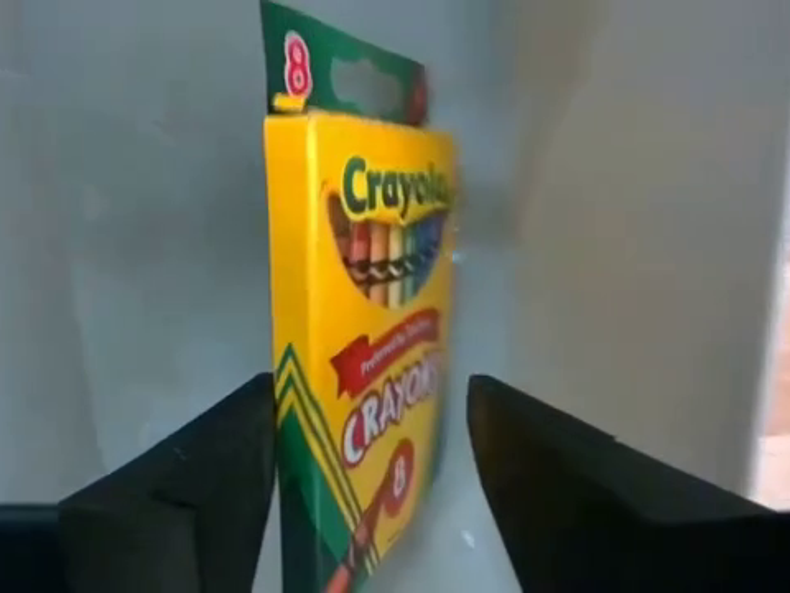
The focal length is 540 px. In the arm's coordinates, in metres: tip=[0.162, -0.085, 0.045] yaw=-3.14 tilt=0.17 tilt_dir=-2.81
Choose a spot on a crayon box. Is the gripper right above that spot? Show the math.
Crayon box: pixel (361, 313)
Going straight down, the gripper lands at: (374, 394)
Error right in the image ≈ -0.004 m
Error up in the image ≈ 0.020 m
Image right, in the arm's axes = (cos(yaw), sin(yaw)) = (cos(-3.14), sin(-3.14)) = (-1.000, -0.002)
Image up, in the arm's axes = (-sin(yaw), cos(yaw)) = (0.002, -1.000)
Move = error right * image right + error up * image up = -0.004 * (-1.000, -0.002) + 0.020 * (0.002, -1.000) = (0.004, -0.020) m
Target = tip + move = (0.162, -0.085) + (0.004, -0.020) = (0.166, -0.105) m
Distance to move = sqrt(0.004^2 + (-0.020)^2) = 0.02040 m
Lined up (within 0.02 m)? 0.02040 >= 0.02, so no
